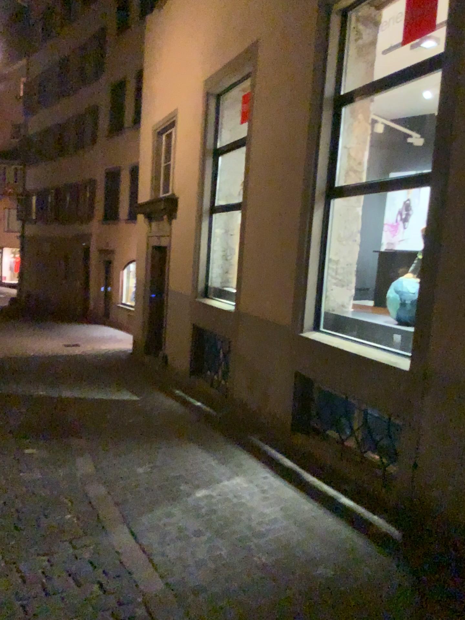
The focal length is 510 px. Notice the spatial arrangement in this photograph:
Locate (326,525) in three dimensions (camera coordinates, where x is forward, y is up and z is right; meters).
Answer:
(3.48, -1.51, 0.65)

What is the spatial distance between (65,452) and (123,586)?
2.12 metres

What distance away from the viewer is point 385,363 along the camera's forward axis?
3887 mm

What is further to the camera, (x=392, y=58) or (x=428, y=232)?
(x=392, y=58)

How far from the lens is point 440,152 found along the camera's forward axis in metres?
3.34

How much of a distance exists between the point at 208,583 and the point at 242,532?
23.6 inches

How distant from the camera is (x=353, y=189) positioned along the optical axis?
446cm

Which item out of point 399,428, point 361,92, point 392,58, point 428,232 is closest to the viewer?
point 428,232

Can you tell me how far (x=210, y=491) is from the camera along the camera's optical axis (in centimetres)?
400

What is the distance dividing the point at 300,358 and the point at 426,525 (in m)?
1.90

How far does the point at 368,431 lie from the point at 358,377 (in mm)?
434

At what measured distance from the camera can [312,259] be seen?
4965mm

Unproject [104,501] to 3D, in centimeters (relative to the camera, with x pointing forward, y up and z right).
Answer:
(375, -145, -93)

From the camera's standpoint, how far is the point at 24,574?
2.78m

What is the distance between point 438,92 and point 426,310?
144cm

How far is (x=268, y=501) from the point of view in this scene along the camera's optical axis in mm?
3848

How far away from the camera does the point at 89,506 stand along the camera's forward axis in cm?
366

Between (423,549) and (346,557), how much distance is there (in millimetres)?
512

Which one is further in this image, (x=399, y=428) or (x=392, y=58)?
(x=392, y=58)

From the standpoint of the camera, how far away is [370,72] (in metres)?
4.50

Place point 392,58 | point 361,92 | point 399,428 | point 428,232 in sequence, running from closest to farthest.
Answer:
point 428,232
point 399,428
point 392,58
point 361,92

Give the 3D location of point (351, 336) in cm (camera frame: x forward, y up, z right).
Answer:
(471, -31, 110)
